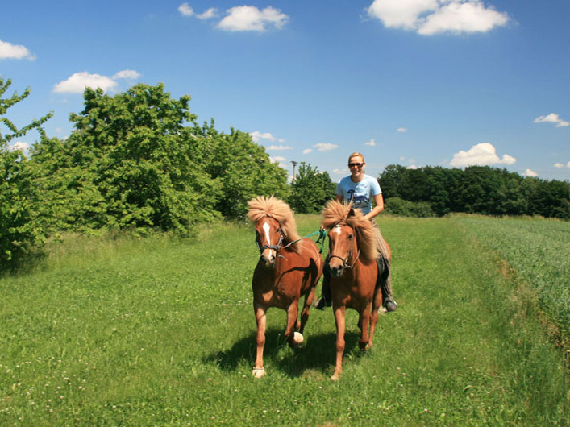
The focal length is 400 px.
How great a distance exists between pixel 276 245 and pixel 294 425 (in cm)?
207

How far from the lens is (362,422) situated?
4.32 m

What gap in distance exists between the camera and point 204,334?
7.05 meters

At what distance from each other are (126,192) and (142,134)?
10.2ft

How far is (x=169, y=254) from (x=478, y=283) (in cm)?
1206

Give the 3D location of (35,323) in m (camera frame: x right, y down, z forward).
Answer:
(-4.87, 2.15, 7.66)

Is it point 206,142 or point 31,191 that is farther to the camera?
point 206,142

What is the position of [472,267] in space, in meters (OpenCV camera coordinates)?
(6.23, 1.81, 13.35)

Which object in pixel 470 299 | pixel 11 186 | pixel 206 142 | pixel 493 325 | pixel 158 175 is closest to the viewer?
pixel 493 325

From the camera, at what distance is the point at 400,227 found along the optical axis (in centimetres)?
4029

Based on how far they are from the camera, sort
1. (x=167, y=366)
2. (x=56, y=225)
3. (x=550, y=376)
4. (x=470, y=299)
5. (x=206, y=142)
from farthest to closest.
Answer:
(x=206, y=142) > (x=56, y=225) > (x=470, y=299) > (x=167, y=366) > (x=550, y=376)

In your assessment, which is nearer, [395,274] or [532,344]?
[532,344]

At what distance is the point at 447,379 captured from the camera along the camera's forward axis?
16.9 feet

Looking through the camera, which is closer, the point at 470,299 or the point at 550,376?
the point at 550,376

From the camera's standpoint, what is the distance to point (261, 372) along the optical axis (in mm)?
5361

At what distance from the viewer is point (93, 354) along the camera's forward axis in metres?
6.24

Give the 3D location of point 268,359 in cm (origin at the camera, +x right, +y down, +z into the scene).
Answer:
(-26, 220, 598)

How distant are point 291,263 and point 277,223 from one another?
71 cm

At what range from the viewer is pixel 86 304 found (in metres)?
9.06

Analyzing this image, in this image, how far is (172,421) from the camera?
4.35 meters

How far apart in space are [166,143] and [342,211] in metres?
17.9

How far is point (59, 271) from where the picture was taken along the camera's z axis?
12944 mm

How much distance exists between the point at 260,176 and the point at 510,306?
3247cm
